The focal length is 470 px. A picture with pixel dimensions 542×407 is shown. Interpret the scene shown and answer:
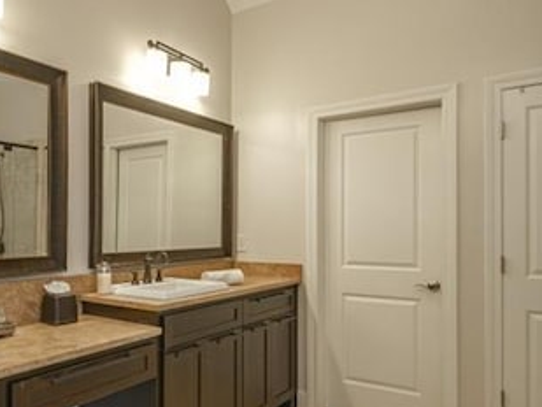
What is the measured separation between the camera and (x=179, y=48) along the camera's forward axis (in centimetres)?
320

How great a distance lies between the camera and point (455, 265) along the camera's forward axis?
3.06 metres

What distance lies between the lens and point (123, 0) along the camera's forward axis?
273 centimetres

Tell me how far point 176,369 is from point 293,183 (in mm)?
1736

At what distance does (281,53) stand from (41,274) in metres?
2.38

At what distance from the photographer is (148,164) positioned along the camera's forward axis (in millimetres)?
2861

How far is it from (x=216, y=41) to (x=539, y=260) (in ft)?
8.31

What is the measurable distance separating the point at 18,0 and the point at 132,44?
2.51ft

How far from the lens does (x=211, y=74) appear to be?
3.53m

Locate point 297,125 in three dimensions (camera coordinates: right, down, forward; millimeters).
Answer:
(156, -556, 3539)

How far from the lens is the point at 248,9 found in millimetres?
3749

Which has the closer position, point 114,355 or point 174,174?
point 114,355

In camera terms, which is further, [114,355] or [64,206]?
[64,206]

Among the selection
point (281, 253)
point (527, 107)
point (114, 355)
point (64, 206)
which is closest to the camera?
point (114, 355)

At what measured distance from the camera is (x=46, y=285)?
212 centimetres

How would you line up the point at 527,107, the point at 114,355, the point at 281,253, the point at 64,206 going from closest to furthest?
the point at 114,355 < the point at 64,206 < the point at 527,107 < the point at 281,253

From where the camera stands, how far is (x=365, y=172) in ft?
11.3

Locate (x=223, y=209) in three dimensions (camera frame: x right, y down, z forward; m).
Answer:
(-0.38, 0.05, 3.57)

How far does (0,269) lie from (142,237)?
971mm

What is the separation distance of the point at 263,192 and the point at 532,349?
6.24 feet

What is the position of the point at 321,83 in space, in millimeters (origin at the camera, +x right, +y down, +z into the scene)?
(319, -833, 3484)

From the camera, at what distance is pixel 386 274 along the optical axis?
334cm

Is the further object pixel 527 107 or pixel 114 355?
pixel 527 107
